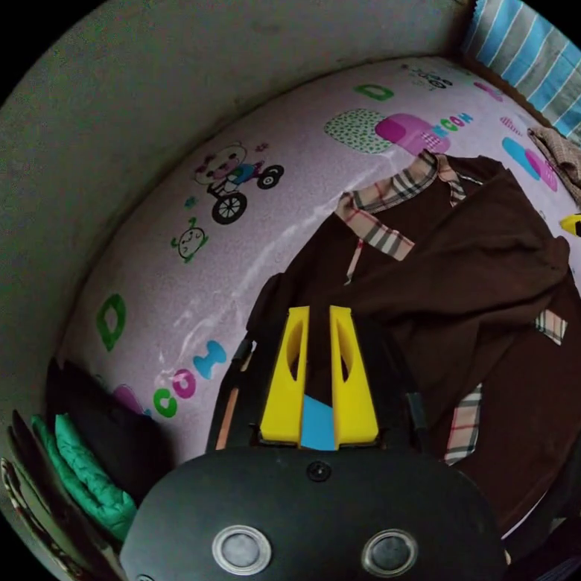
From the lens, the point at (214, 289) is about 11 inches away.
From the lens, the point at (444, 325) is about 8 inches away.
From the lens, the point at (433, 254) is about 9 inches away.
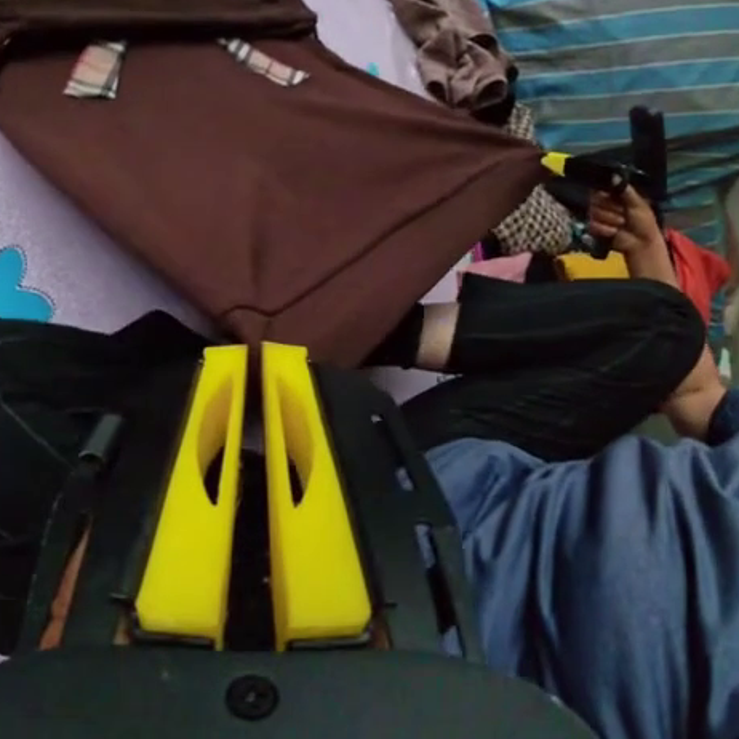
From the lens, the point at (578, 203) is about 44 inches away.
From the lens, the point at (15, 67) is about 10 inches away.
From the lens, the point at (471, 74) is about 36 inches away.
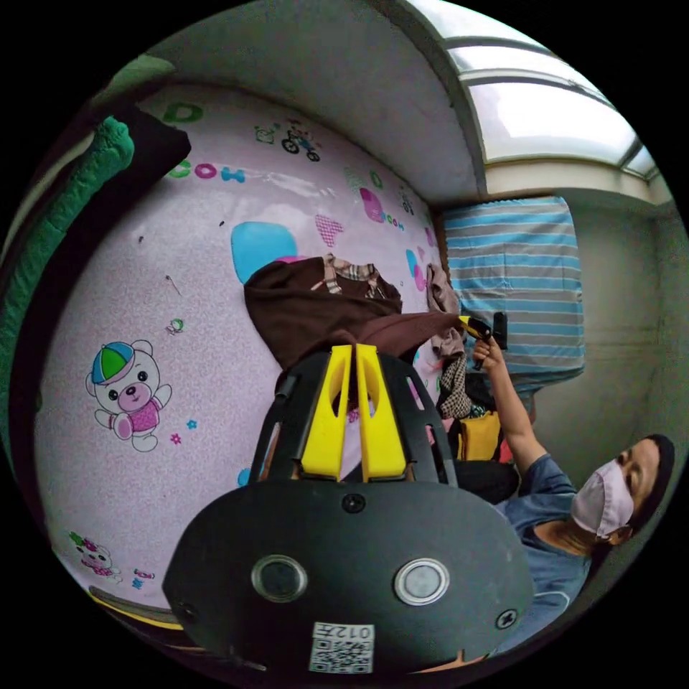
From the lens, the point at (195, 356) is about 10 inches away.
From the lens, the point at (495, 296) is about 43 inches away.
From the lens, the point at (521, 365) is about 42 inches away.
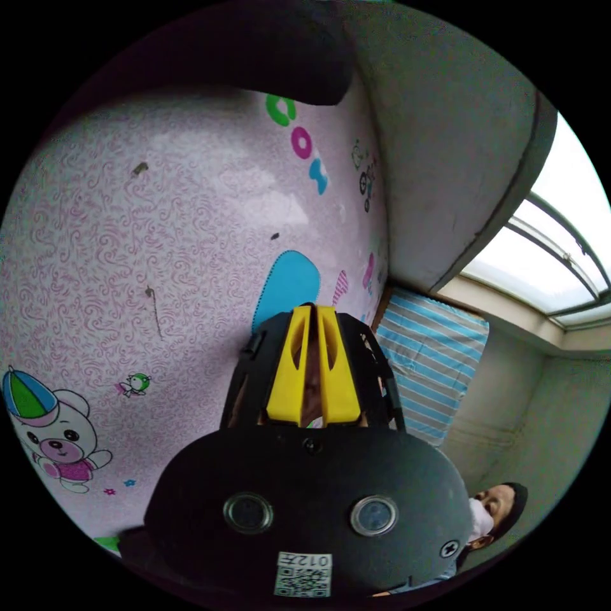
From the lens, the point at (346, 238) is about 14 inches away.
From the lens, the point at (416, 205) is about 22 inches away.
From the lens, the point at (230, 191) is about 4 inches away.
